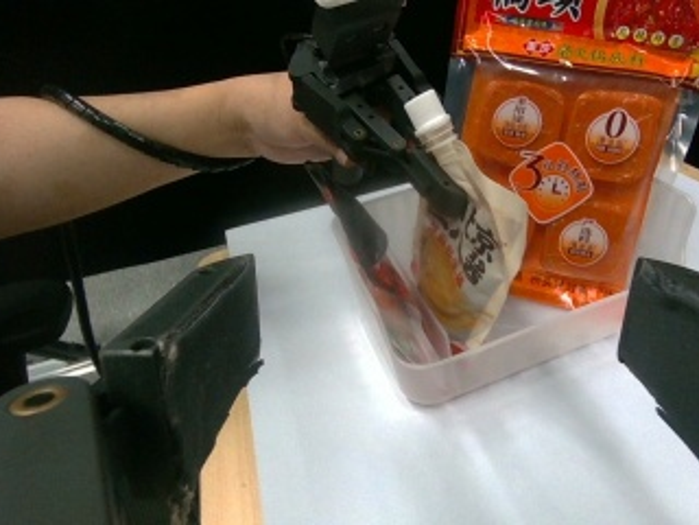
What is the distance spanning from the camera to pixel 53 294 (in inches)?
18.68

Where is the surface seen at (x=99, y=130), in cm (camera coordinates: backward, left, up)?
(-34.1, 17.0, 9.1)

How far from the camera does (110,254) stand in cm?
153.7

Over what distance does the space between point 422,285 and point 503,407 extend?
0.324 feet

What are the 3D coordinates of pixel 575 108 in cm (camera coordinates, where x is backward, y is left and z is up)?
(-32.8, -16.3, 11.1)

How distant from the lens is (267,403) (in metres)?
0.353

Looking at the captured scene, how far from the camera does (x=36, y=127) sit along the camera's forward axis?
0.334m

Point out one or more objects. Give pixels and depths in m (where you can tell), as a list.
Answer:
- orange packet (573, 143): 0.334 m
- clear plastic tub (499, 357)
- spouted pouch (466, 257): 0.253 m

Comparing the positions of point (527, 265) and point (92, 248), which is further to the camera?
point (92, 248)

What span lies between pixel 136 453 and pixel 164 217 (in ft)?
5.051

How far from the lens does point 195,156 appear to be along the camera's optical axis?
14.18 inches

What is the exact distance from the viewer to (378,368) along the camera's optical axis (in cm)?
35.8

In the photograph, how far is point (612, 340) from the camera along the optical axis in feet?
1.102

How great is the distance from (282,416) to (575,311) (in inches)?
8.35

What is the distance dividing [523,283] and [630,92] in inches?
6.30

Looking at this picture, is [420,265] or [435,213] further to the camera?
[420,265]

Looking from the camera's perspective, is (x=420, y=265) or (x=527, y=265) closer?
(x=420, y=265)

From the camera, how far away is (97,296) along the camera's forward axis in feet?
5.710
